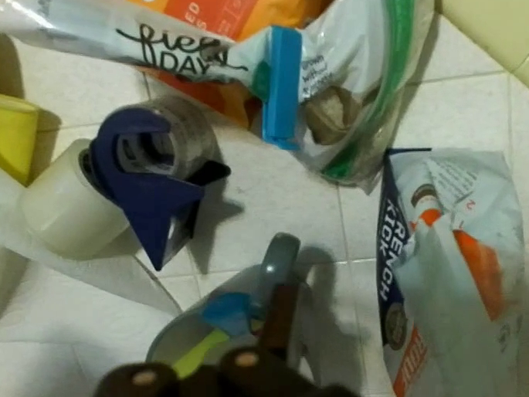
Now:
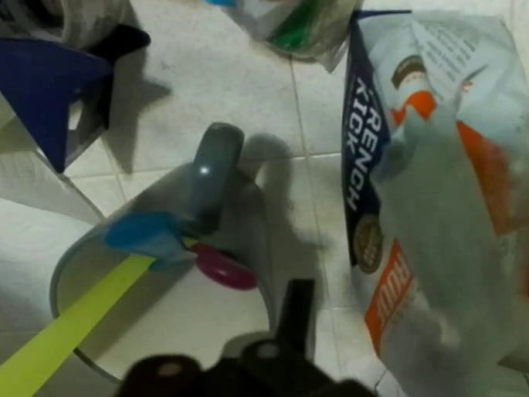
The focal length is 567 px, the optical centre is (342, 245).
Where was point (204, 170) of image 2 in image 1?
[269, 268]
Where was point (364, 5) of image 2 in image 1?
[395, 144]
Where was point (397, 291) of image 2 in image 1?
[416, 360]
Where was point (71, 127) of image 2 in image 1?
[169, 236]
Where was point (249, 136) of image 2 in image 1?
[303, 244]
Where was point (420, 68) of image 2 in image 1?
[431, 192]
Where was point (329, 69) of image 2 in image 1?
[367, 192]
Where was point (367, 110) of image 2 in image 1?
[395, 223]
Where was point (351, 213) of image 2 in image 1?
[383, 303]
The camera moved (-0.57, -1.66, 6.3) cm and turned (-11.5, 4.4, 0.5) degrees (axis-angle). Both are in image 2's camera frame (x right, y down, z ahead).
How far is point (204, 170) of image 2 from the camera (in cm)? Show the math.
Match in image 1: (269, 268)
Lens distortion: small
With the camera's turn undone = (269, 268) rotated by (11.5, -4.4, -0.5) degrees = (223, 154)
Parallax in x = 223 - 204 = 19 px
Pixels from centre = 223 - 342 = -119 px
Depth = (focal length × move right - pixels from centre × move ahead) / parallax = (567 × (-0.57) - (-119) × 6.3) / 19 = (-323.19 - (-749.7)) / 19 = 426.51 / 19 = 22.4 cm
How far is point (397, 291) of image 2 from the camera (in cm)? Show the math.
Match in image 1: (416, 360)
Lens distortion: small
With the camera's turn undone = (416, 360) rotated by (11.5, -4.4, -0.5) degrees = (371, 244)
Parallax in y = 244 - 291 = -47 px
Pixels from centre = 244 - 245 = -1 px
Depth = (focal length × move down - pixels from centre × move ahead) / parallax = (567 × (-1.66) - (-1) × 6.3) / (-47) = (-941.22 - (-6.3)) / (-47) = -934.92 / (-47) = 19.9 cm
